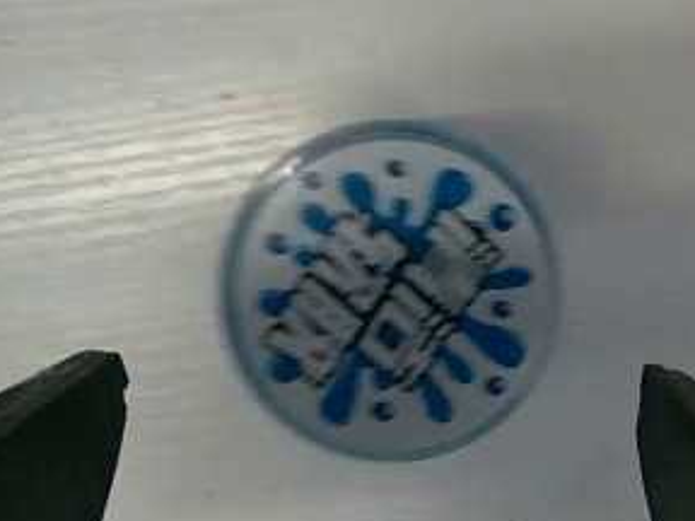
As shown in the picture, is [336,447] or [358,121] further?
[358,121]

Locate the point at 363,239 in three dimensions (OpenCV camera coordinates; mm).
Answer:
(3, -4, 172)

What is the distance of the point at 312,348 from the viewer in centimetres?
17.6

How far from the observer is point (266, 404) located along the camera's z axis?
17.7 cm

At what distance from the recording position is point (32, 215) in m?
0.24

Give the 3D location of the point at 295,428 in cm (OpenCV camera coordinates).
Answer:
(-0.9, 3.1, 17.8)

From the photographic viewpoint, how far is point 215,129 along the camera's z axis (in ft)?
0.79

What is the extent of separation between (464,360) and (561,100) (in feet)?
0.30

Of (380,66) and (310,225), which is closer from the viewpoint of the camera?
(310,225)

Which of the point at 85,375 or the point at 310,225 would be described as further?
the point at 310,225

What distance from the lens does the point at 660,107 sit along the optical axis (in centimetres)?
23.6

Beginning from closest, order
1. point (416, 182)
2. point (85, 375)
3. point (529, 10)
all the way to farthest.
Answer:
point (85, 375) → point (416, 182) → point (529, 10)

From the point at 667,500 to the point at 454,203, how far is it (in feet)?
0.22

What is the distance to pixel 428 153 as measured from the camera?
170 mm

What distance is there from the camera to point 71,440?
0.433ft

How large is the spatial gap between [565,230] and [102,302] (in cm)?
12.0

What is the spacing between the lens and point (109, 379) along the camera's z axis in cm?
15.0

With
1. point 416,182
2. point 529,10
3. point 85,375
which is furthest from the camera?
point 529,10

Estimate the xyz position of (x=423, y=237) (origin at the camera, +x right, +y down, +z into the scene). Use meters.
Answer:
(0.014, -0.004, 0.172)

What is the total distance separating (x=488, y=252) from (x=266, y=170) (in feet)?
0.28

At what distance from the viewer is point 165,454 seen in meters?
0.25

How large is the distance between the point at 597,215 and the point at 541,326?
75 mm

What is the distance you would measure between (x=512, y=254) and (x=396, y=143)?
2.9 centimetres
